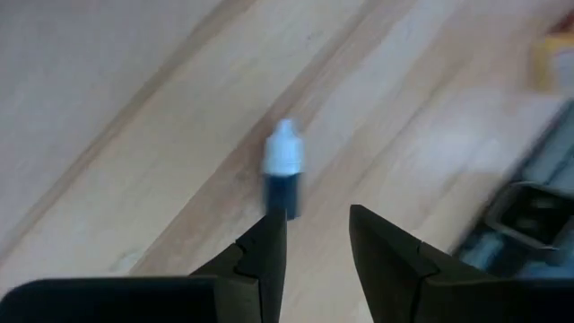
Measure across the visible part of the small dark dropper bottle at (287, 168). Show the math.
Actual span ≈ 1.9 cm
Edge pixels: (262, 167), (302, 170)
Span in the image = √((302 - 262)² + (170 - 167)²) = 40 px
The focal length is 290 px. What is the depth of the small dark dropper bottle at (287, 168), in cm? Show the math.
Distance = focal length × actual span / span in the image = 290 × 1.9 / 40 = 13.8 cm
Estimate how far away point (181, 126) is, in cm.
12.8
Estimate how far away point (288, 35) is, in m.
0.14
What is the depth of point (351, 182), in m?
0.17
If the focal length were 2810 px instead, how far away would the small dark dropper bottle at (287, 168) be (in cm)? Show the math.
Distance = focal length × actual span / span in the image = 2810 × 1.9 / 40 = 133.5 cm
